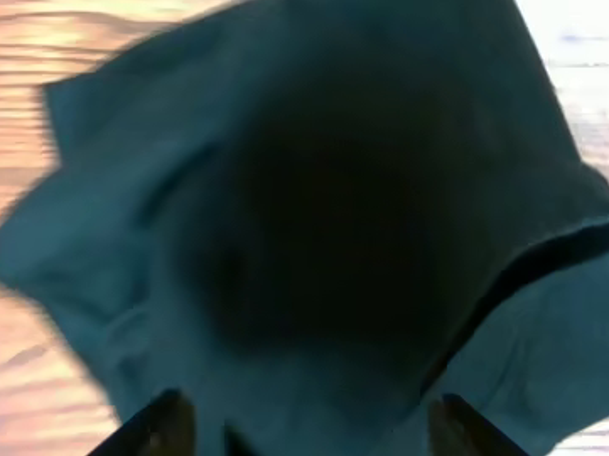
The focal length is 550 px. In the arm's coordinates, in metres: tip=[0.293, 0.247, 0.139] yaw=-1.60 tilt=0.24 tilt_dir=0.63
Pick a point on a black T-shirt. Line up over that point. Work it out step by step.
Black T-shirt: at (280, 135)
Spot straight below the gripper: (357, 228)
Offset right in the image ~ -0.032 m
Offset up in the image ~ 0.036 m
Image right, in the arm's axes = (cos(yaw), sin(yaw)) = (cos(-1.60), sin(-1.60)) = (-0.029, -1.000)
Image up, in the arm's axes = (-sin(yaw), cos(yaw)) = (1.000, -0.029)
Move = offset right * image right + offset up * image up = -0.032 * (-0.029, -1.000) + 0.036 * (1.000, -0.029) = (0.037, 0.031) m
Goal = tip + move = (0.293, 0.247) + (0.037, 0.031) = (0.330, 0.278) m
Length of the move = sqrt(0.037**2 + 0.031**2) = 0.048 m
Lined up before moving (within 0.02 m)? 0.048 >= 0.02, so no
